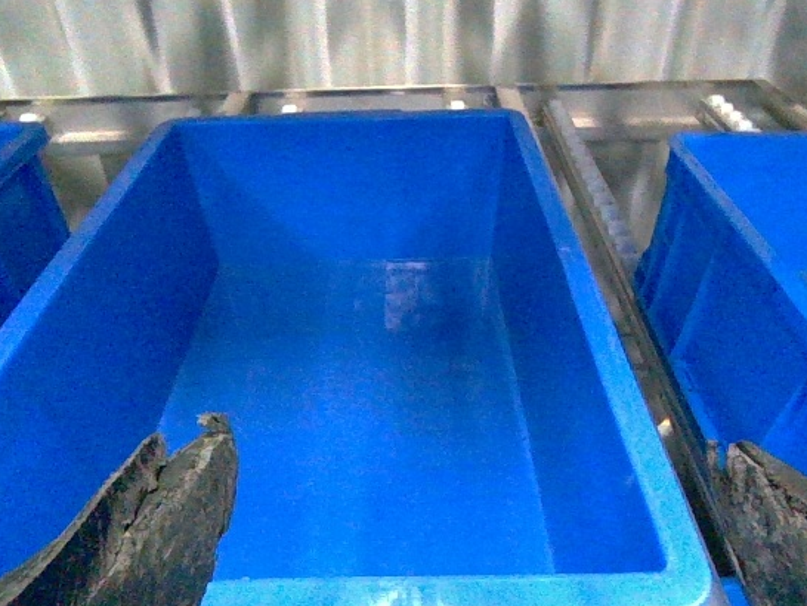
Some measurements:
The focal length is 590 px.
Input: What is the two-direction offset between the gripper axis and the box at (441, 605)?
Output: left by 0.3 cm; down by 12.6 cm
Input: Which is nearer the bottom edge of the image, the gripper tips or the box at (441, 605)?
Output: the box at (441, 605)
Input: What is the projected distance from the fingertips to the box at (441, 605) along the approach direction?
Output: 5.8 cm
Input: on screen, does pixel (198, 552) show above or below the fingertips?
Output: below
